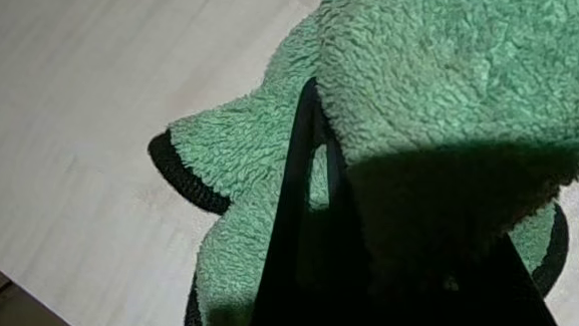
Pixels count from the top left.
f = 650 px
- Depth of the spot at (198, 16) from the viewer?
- 0.356 metres
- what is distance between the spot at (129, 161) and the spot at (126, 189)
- 0.014 metres
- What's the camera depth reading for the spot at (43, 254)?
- 0.349 metres
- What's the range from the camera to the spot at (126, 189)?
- 0.346 metres
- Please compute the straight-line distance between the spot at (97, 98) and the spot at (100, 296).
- 0.105 metres
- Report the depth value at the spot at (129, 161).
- 0.349 metres
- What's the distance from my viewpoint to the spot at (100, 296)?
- 0.339 metres
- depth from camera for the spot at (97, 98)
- 0.358 metres
